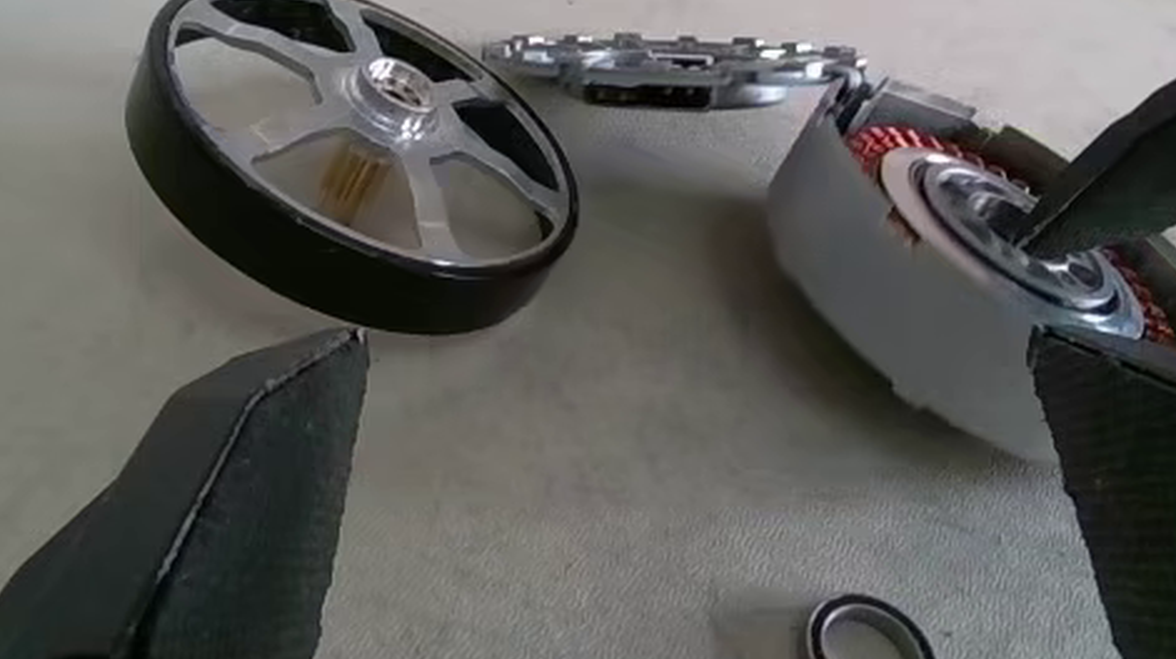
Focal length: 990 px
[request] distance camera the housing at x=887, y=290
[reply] Somewhere near 18.4 centimeters.
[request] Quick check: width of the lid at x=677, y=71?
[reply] Somewhere near 1.8 centimeters.
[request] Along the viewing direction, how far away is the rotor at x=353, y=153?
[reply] Its depth is about 18.7 centimeters.
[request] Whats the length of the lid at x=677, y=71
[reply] Around 8.6 centimeters long.
